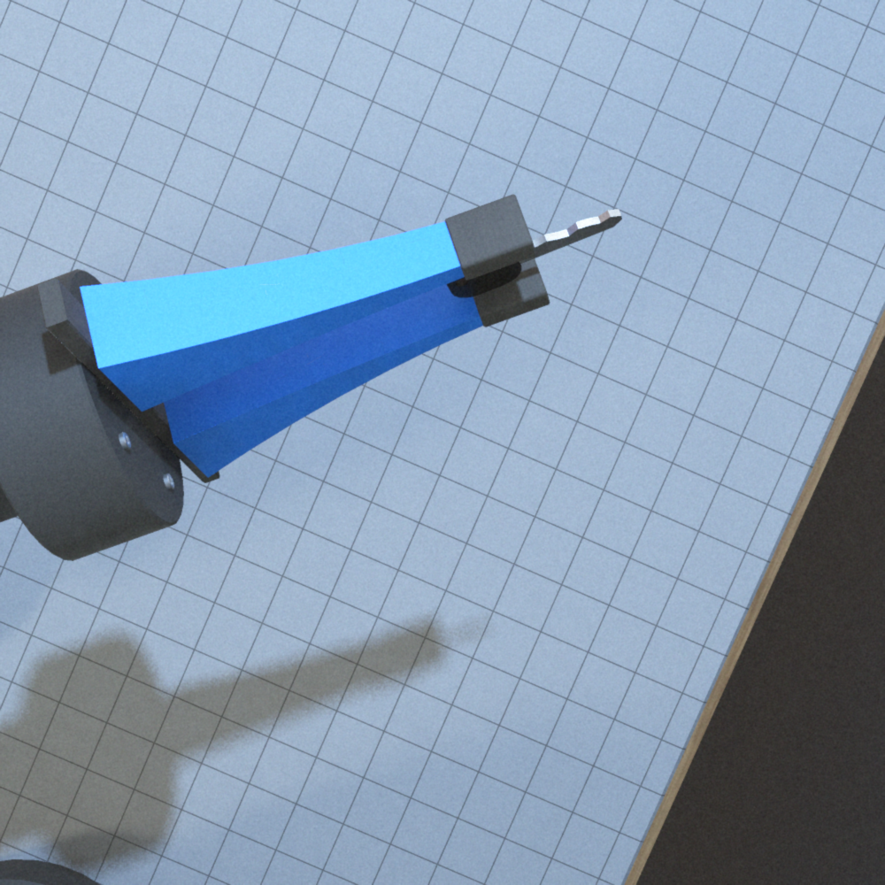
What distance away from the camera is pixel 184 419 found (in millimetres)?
448

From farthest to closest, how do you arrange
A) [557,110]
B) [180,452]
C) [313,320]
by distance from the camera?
[557,110] → [180,452] → [313,320]

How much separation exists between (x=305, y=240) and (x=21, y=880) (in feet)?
1.063

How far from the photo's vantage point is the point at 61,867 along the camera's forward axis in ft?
2.369

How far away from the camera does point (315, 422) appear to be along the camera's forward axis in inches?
28.16

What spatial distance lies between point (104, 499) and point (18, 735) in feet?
1.165

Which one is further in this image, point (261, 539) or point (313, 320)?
point (261, 539)

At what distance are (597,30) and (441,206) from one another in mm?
109

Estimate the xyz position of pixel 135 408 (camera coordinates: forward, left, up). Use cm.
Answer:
(43.3, 8.8, 1.0)

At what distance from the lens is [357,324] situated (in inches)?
17.65

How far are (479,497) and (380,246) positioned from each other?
12.32 inches

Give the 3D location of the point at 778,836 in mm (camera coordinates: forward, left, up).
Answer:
(1193, -265, -311)

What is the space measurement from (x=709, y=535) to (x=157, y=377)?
375 mm

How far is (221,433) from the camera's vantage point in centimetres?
45.1

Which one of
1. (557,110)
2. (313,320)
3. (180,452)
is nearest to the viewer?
(313,320)

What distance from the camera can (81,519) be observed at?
0.415 m

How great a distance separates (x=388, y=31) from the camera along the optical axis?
2.309 feet

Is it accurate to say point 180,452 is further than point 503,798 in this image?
No

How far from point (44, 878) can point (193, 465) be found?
1.042 feet

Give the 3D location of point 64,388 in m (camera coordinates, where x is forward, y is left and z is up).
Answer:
(0.401, 0.100, 0.014)

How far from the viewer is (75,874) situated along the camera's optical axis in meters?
0.721

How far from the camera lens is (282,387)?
1.462 feet

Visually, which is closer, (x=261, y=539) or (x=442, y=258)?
(x=442, y=258)
